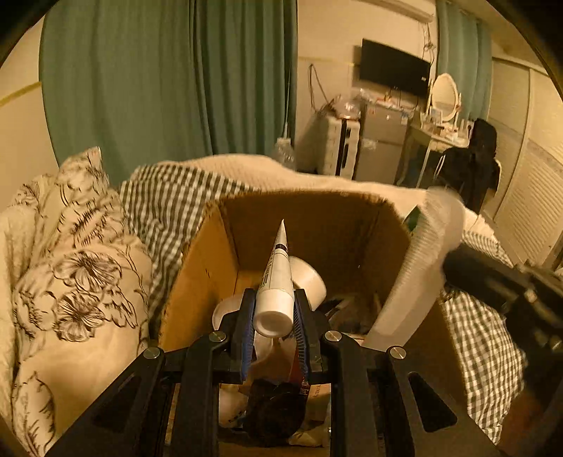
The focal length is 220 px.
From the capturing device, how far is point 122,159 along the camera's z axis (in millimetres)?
829

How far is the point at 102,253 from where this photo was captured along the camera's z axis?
174 mm

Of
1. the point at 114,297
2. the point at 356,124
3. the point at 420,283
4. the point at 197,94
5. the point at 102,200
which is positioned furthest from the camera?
the point at 197,94

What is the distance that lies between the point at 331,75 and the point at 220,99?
106.0 centimetres

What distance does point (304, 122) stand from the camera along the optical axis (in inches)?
70.63

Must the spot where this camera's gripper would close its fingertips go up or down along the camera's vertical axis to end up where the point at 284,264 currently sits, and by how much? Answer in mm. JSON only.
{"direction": "up", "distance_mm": 20}

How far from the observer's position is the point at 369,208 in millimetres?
252

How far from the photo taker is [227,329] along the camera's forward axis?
0.088 meters

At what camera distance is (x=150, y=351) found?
6.7 cm

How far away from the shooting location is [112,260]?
181mm

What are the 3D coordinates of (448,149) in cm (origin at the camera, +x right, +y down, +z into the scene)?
(143.9, -74.7, 121.7)

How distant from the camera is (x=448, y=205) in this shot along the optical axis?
7.4 centimetres

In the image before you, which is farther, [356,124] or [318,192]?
[356,124]

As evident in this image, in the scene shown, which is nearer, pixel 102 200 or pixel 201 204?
pixel 102 200

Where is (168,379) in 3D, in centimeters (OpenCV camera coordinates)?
(-3.9, 5.2, 6.1)

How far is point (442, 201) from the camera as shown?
0.076m

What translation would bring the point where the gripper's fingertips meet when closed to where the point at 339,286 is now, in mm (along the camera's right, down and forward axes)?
(100, 35, 181)

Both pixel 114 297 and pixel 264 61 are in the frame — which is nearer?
pixel 114 297

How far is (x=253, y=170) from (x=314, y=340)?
438mm

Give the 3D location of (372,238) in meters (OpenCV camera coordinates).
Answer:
(0.138, -0.003, 0.281)

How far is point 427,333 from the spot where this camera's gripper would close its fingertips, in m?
0.151

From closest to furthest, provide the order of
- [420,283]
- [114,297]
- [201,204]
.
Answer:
[420,283] → [114,297] → [201,204]

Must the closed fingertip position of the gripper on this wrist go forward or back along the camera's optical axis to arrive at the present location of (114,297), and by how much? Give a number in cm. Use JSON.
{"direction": "forward", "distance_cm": 2.3}

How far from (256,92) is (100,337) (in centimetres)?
211.3

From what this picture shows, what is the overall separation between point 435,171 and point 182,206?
188.1cm

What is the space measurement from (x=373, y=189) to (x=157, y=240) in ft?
1.743

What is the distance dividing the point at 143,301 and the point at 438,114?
2462 millimetres
